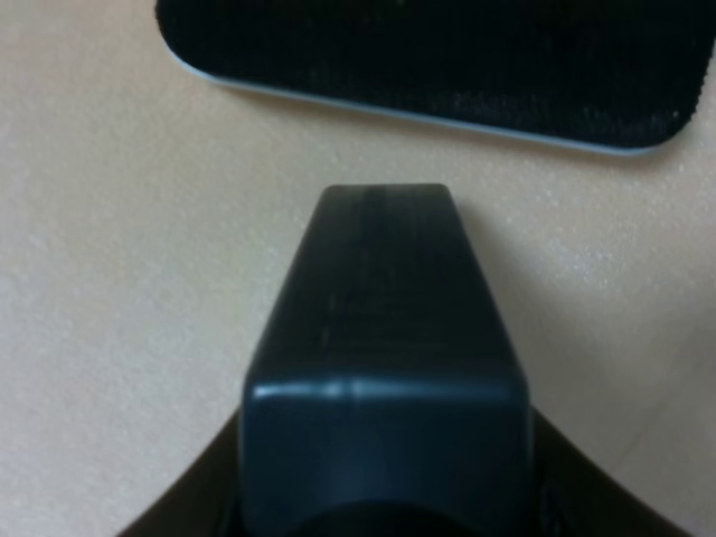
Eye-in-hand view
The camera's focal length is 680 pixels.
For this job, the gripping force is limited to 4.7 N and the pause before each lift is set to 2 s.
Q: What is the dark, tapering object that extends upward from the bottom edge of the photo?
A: It appears to be part of the gripper on which the camera is mounted.
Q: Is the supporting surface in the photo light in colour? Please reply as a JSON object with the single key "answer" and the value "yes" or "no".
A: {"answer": "yes"}
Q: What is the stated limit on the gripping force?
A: 4.7 N
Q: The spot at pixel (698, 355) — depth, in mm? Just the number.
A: 214
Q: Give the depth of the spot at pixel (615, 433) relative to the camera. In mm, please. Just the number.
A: 221
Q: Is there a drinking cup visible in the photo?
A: No, there is no drinking cup in view.
